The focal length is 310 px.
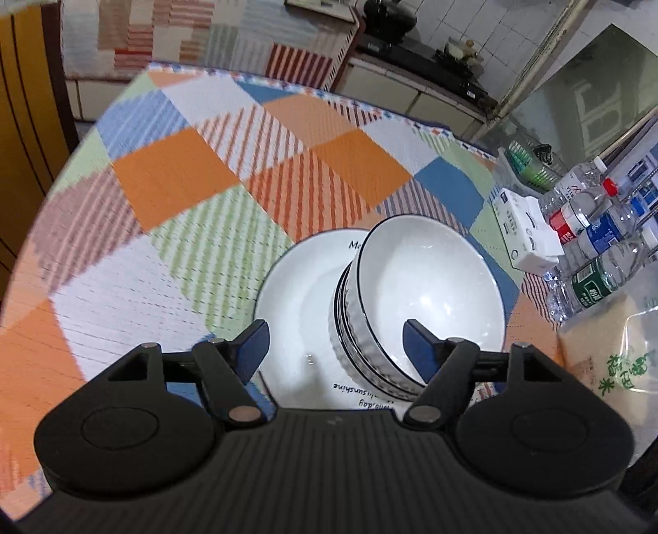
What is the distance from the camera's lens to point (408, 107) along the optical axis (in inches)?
49.16

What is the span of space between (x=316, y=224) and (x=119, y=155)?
0.26 meters

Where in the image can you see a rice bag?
[609, 362]

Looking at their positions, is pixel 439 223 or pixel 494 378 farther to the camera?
pixel 439 223

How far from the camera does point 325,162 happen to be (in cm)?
40.3

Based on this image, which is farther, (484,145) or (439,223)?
(484,145)

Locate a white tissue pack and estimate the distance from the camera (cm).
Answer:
(527, 230), 41.5 cm

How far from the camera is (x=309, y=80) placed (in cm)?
112.8

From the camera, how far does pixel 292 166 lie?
0.38 metres

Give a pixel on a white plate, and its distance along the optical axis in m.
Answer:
(296, 288), 0.249 m

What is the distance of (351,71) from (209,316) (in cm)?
118.7

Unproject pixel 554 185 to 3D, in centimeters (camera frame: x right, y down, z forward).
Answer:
(43.5, -13.3, 47.7)

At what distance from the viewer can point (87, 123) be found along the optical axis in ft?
3.56

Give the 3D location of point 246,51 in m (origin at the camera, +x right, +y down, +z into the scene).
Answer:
(-0.342, -0.793, 0.980)

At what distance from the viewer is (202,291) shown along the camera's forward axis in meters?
0.26

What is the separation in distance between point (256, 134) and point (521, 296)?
1.488 ft

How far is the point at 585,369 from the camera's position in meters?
0.30

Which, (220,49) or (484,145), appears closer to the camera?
(220,49)

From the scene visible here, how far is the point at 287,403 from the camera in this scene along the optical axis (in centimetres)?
19.1

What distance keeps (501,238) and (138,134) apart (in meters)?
0.57
